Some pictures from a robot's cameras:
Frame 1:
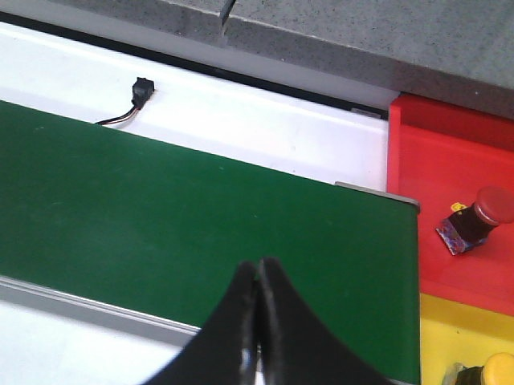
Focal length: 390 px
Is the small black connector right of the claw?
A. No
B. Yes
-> A. No
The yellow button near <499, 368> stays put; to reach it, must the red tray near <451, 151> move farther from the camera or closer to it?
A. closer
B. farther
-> A. closer
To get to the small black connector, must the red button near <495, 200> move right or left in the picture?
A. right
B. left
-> B. left
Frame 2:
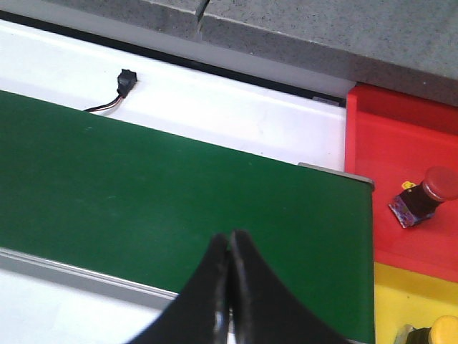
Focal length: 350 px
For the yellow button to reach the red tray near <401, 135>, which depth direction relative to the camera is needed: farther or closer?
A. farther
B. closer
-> A. farther
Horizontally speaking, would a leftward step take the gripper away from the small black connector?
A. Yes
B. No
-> B. No
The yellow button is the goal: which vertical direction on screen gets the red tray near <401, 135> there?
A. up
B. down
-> B. down
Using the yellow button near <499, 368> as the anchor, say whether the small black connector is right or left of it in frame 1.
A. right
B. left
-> B. left
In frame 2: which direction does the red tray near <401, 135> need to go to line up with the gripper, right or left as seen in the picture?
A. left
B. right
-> A. left
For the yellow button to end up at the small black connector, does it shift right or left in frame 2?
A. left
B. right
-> A. left
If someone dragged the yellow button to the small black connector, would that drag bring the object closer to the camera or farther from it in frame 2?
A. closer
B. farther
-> B. farther
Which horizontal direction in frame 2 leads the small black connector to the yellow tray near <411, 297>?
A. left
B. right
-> B. right
